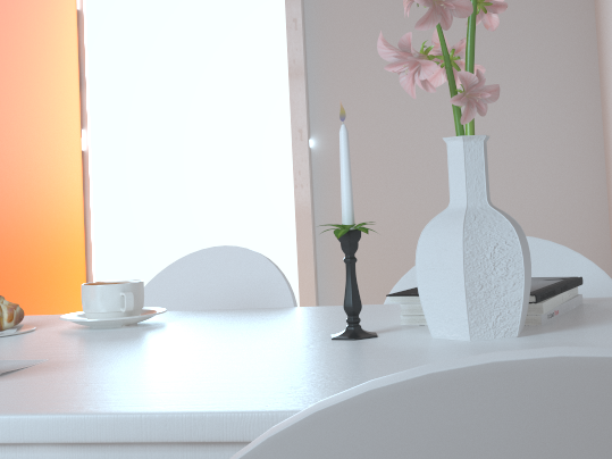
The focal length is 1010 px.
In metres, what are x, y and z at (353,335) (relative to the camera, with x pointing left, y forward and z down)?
(-0.06, 1.25, 0.13)

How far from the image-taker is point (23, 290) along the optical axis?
3.66 meters

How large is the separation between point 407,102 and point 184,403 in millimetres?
3078

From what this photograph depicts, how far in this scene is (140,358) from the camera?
1183 mm

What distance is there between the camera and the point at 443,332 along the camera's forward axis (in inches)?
47.4

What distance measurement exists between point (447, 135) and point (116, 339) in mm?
2635

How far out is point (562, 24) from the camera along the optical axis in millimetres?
3732

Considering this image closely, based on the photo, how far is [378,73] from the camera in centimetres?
388

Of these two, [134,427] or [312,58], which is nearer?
[134,427]

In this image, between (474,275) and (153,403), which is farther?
(474,275)

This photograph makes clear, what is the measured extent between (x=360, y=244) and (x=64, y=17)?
148 cm

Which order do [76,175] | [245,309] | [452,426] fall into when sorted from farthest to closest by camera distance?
[76,175]
[245,309]
[452,426]

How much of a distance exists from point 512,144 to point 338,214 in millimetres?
719

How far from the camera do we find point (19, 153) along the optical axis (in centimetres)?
366

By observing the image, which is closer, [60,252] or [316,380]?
[316,380]

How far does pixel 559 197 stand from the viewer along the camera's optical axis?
3759 millimetres

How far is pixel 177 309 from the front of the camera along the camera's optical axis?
192 cm

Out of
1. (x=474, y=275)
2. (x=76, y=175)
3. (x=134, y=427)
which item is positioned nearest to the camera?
(x=134, y=427)

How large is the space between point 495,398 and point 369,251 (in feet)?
11.4

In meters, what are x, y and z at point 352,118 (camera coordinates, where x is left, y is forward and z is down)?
(-0.18, 3.91, -0.43)

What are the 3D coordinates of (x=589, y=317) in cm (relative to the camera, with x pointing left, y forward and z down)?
(-38, 134, 12)

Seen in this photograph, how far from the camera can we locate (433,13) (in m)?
1.15

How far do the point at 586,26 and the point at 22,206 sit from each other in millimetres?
2187
